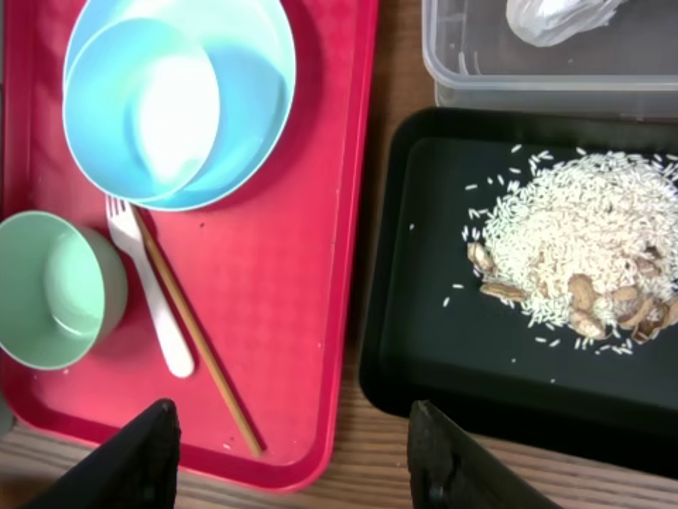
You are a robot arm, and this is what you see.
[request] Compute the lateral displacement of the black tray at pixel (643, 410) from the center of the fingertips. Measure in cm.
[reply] right: 21.3 centimeters
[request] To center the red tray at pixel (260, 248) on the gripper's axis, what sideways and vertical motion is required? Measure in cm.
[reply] left: 2.5 centimeters; down: 6.5 centimeters
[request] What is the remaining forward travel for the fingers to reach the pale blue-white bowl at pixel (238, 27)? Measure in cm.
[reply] ~28.2 centimeters
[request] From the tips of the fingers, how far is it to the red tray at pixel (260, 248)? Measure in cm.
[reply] ~24.6 centimeters
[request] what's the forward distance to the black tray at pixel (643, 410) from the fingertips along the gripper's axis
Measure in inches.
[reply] ~5.6 inches
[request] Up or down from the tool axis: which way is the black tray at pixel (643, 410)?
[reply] down
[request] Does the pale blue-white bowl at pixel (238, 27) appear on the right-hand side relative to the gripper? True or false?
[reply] false
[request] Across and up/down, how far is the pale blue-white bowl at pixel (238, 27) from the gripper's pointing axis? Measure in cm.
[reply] left: 4.0 centimeters; up: 8.2 centimeters
